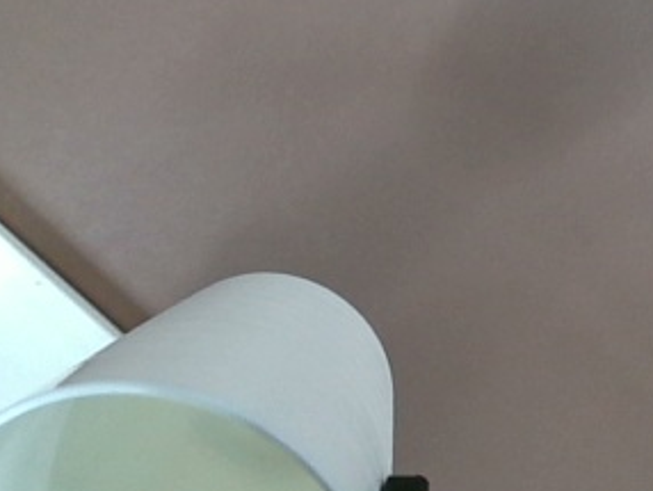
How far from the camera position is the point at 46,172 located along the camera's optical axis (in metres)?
0.338

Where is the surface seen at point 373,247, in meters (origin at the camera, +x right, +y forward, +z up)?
(0.018, 0.332, -0.001)

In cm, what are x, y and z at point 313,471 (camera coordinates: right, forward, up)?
(-0.1, 13.1, -3.3)

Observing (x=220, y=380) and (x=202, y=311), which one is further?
(x=202, y=311)

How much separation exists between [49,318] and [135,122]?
8.6cm

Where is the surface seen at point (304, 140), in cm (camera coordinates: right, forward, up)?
(-0.7, 32.2, 3.8)

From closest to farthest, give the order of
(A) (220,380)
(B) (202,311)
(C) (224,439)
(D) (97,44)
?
(A) (220,380) → (B) (202,311) → (C) (224,439) → (D) (97,44)

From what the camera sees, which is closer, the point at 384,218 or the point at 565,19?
the point at 565,19

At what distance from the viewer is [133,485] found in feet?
0.628

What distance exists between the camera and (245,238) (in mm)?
337

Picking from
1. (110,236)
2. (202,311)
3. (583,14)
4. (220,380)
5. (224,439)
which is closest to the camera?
(220,380)

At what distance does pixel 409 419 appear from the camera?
13.95 inches

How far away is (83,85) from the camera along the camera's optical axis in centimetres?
32.5

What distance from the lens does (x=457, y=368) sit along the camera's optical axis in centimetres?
34.4

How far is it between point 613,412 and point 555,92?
13.0 cm

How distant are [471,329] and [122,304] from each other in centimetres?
13.5

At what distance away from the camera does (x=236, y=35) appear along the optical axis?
312 mm

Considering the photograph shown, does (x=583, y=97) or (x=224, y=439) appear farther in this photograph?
(x=583, y=97)

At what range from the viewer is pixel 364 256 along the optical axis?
0.334 metres

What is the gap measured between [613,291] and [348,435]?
0.207 m

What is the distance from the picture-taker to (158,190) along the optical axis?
0.335 metres

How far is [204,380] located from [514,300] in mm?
218

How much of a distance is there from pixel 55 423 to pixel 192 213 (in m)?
0.172
